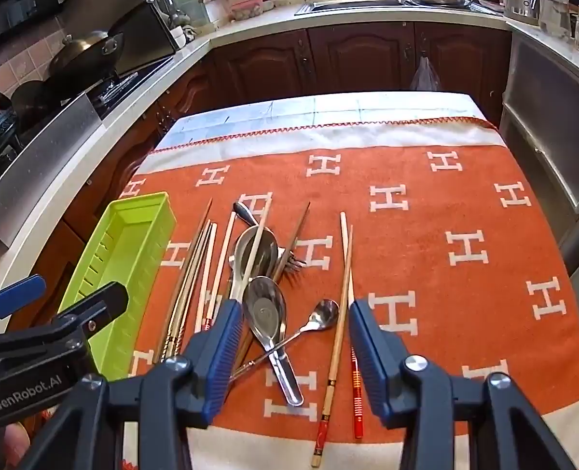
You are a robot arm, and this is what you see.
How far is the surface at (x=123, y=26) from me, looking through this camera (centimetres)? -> ~53.2 centimetres
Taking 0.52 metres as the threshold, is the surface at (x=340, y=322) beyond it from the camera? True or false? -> false
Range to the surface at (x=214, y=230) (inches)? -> ~14.6 inches
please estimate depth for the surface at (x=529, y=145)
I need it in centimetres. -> ~68.4 centimetres
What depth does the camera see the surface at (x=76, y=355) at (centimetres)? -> ~8.5 centimetres
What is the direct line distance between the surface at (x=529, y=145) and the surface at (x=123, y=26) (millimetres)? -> ~1244 millimetres
